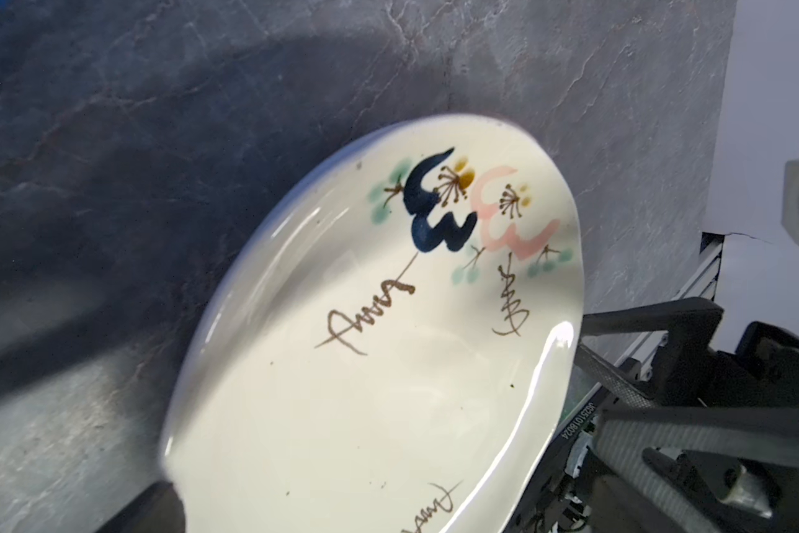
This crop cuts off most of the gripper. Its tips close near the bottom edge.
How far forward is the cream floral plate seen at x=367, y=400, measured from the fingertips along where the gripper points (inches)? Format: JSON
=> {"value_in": 2.4}
